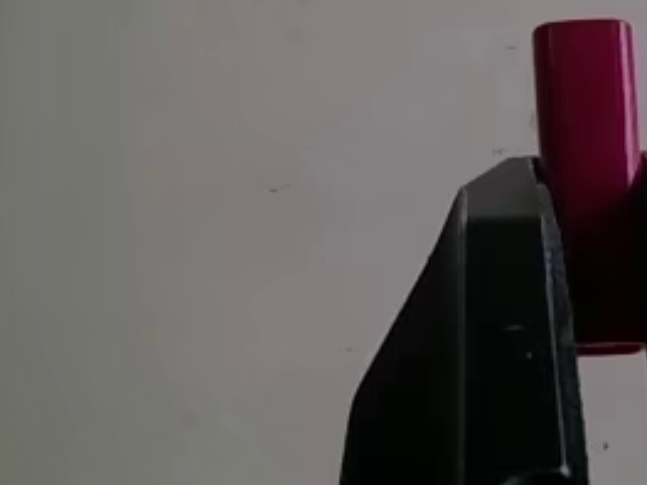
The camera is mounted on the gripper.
Q: Would you say the cap seen at [591, 112] lies more than 4 cm from where the camera is?
A: yes
Q: Say which is more distant from the camera: the point at [594, 116] or the point at [239, 151].
A: the point at [239, 151]
Q: ok so the point at [611, 153] and the point at [212, 16], which one is further away from the camera in this shot
A: the point at [212, 16]
Q: Work out how far the point at [567, 43] is from the camera's viewpoint.
A: ~9.2 cm
Q: Please determine how far apart the point at [239, 151] and the cap seen at [591, 112] are.
A: ~8.7 cm
Q: Straight-line distance, the point at [594, 119] to the point at [611, 153]?
A: ~0.4 cm
Q: What distance is the point at [594, 119] from the camera at?
A: ~9.1 cm
